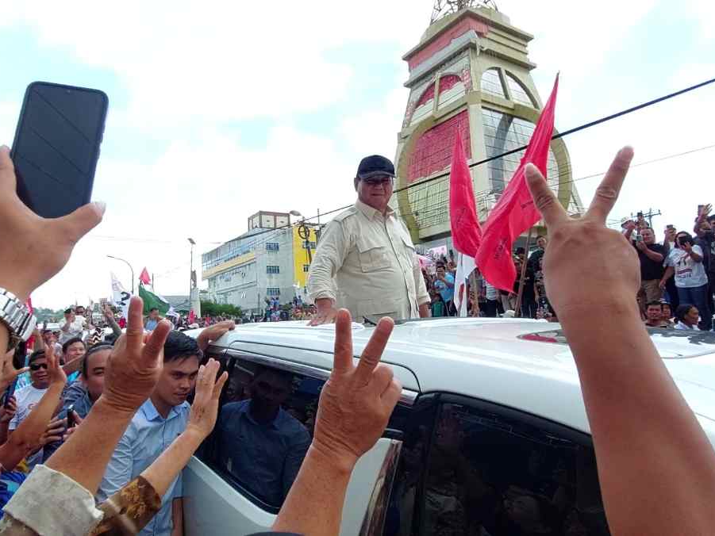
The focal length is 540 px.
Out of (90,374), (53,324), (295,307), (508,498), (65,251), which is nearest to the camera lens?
(65,251)

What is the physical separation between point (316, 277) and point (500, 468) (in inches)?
87.9

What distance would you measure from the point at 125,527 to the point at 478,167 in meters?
29.9

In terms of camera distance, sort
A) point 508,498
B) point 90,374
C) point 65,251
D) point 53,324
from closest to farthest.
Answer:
point 65,251
point 508,498
point 90,374
point 53,324

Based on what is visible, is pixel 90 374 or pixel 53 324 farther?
pixel 53 324

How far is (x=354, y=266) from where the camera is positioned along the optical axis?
11.8 feet

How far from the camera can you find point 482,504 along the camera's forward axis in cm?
125

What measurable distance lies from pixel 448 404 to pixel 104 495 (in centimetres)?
163

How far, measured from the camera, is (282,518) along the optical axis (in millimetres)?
965

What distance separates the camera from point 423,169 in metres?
35.9

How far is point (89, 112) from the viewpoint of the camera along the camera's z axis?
3.55ft

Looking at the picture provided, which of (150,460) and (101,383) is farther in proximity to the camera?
(101,383)

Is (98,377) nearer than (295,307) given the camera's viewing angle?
Yes

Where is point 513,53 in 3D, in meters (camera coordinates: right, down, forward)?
(10.21, -14.13, 35.92)

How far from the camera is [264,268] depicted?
72.4 metres

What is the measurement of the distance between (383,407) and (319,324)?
172cm

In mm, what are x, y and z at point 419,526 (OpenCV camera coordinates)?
(150, 631, 1320)

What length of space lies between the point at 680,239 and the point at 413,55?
35.3m

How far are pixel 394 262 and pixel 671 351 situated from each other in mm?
2203

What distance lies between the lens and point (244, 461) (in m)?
2.10

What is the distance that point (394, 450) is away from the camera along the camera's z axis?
127 cm

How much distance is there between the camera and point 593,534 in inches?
43.7

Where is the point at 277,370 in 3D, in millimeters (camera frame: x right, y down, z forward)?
(-309, 395, 2064)
